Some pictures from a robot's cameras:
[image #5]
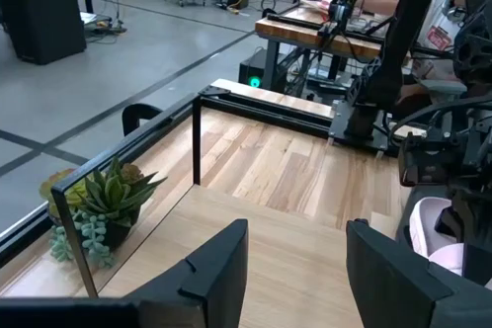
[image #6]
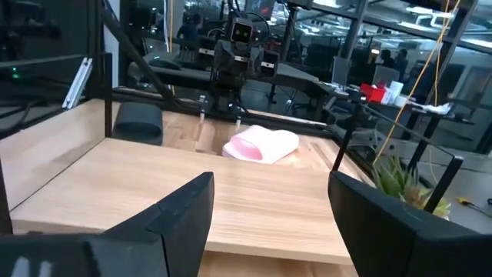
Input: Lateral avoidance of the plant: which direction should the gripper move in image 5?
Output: right
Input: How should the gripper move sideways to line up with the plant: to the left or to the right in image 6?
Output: right
